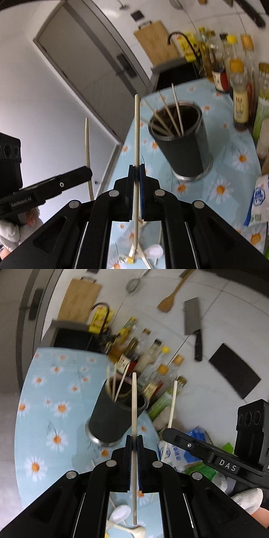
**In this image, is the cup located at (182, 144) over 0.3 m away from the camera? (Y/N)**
N

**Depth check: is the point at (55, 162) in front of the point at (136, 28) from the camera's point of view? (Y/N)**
N

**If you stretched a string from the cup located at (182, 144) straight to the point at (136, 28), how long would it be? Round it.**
1.08 m

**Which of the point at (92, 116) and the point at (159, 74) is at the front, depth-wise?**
the point at (159, 74)

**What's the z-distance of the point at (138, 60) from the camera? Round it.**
1.02 m

